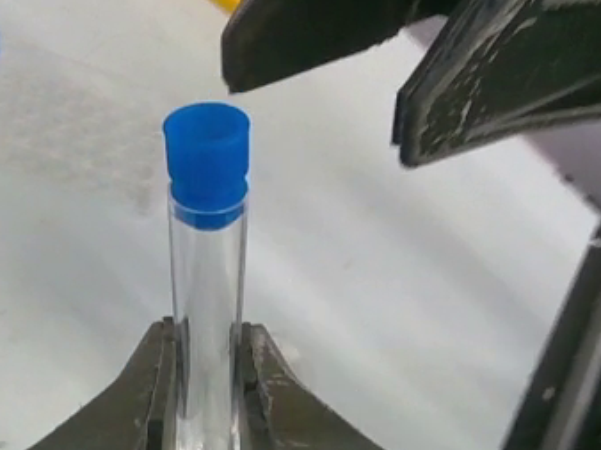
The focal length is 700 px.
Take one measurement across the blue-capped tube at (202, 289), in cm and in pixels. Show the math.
True span: about 1.2 cm
Opposite edges: (173, 289), (242, 289)
Span in pixels = 242 - 173 = 69 px
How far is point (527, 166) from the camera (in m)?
0.642
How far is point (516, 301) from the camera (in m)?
0.556
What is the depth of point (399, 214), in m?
0.544
